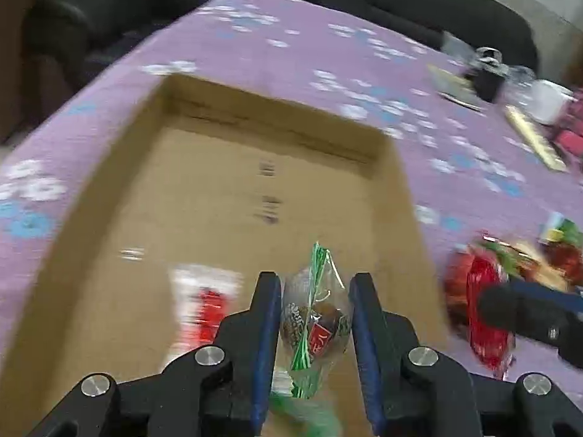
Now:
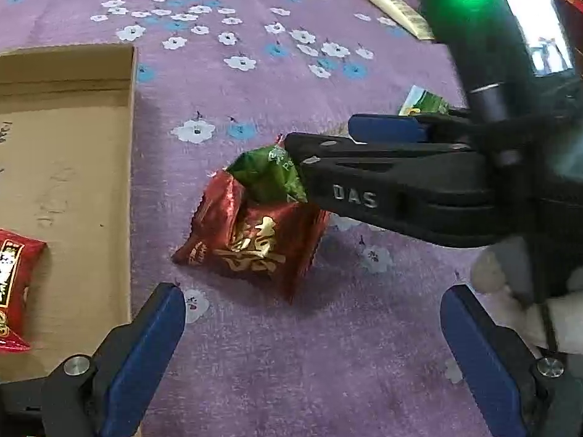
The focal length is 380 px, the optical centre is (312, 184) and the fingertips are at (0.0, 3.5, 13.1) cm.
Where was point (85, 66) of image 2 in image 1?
[337, 133]
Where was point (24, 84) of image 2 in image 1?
[273, 127]
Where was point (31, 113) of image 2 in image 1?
[280, 156]
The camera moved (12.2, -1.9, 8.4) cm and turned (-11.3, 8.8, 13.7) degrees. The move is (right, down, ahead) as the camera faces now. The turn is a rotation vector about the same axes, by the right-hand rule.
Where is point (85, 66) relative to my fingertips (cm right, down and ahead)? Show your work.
In image 1: (337, 133)
Lens distortion: too large to triangulate
Estimated depth ≈ 22.7 cm
Right of the camera ≈ -16.3 cm
Down from the camera ≈ -8.4 cm
Offset = (right, down, depth) - fingertips = (-16.3, -8.4, 22.7) - (0.0, 3.5, 13.1) = (-16.3, -11.9, 9.6) cm
Between the fingers? no
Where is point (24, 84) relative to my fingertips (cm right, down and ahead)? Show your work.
In image 1: (273, 127)
Lens distortion: too large to triangulate
Estimated depth ≈ 21.5 cm
Right of the camera ≈ -21.5 cm
Down from the camera ≈ -7.5 cm
Offset = (right, down, depth) - fingertips = (-21.5, -7.5, 21.5) - (0.0, 3.5, 13.1) = (-21.5, -11.0, 8.4) cm
Between the fingers? no
